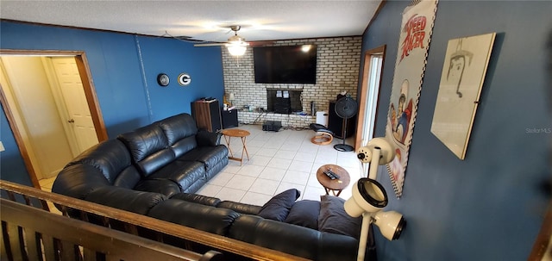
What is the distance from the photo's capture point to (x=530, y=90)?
16.7 inches

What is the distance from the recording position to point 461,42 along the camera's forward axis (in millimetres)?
677

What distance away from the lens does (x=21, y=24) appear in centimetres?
252

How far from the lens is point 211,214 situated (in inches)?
58.9

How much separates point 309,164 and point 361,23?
2.45m

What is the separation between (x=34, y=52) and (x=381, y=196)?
13.3 ft

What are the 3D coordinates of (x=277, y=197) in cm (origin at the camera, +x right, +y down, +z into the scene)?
(1, 70, 221)

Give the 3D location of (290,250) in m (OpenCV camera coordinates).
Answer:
(0.08, 0.71, 1.26)

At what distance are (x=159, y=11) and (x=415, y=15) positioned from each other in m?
2.27

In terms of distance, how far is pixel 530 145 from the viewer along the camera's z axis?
42cm

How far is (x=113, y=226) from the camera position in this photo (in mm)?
1426

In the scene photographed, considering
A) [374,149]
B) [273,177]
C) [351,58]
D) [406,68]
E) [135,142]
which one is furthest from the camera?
[351,58]

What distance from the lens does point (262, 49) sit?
18.2 feet

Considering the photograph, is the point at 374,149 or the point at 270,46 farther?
the point at 270,46

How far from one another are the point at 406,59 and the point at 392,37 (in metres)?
0.57

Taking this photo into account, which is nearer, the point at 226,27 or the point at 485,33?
the point at 485,33

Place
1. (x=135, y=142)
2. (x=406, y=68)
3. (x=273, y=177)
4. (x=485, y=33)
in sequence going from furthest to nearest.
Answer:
(x=273, y=177)
(x=135, y=142)
(x=406, y=68)
(x=485, y=33)

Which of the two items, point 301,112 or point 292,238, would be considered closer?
point 292,238

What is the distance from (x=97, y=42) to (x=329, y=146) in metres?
4.53

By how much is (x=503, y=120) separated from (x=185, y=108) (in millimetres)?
5552

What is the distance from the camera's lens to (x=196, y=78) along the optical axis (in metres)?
5.49

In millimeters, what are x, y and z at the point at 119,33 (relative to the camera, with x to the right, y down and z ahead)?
(-2643, -1646, 3617)

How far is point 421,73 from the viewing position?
104 centimetres
